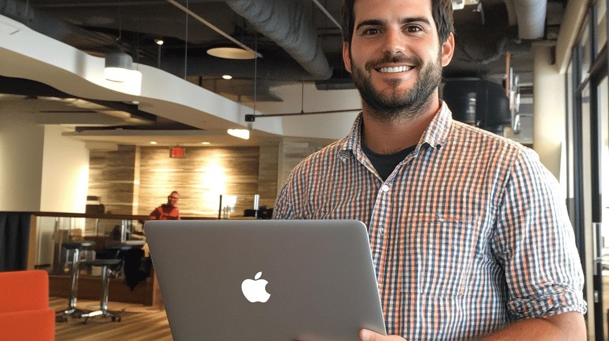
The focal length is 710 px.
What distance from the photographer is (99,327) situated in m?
8.00

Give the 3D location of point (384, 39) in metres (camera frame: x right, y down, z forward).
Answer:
(0.17, -0.28, 1.48)

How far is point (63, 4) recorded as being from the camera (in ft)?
25.0

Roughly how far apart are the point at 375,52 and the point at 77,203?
603 inches

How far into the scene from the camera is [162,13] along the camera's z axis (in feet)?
29.3

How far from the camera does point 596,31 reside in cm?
495

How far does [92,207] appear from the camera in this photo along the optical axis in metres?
16.1

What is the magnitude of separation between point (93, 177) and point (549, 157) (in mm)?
11171

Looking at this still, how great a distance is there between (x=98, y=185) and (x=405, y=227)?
15666 mm

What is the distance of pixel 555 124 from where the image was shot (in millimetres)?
8172

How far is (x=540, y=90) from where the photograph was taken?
833cm

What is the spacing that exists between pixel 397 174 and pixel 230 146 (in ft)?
46.9

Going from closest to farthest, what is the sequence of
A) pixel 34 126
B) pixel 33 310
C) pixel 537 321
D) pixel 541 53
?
1. pixel 537 321
2. pixel 33 310
3. pixel 541 53
4. pixel 34 126

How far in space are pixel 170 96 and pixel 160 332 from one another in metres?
3.32

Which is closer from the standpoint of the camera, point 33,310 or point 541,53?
point 33,310

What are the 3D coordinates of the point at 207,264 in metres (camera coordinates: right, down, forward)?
(-0.18, 0.17, 1.30)

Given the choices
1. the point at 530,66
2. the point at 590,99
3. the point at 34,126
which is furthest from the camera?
the point at 34,126

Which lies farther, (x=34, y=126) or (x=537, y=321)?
(x=34, y=126)

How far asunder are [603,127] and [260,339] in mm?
4171

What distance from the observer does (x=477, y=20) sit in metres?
8.84

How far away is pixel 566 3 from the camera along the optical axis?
6.96 metres

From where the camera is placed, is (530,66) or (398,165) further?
(530,66)

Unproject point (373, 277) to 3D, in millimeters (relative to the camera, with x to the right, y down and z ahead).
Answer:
(114, 176, 1171)
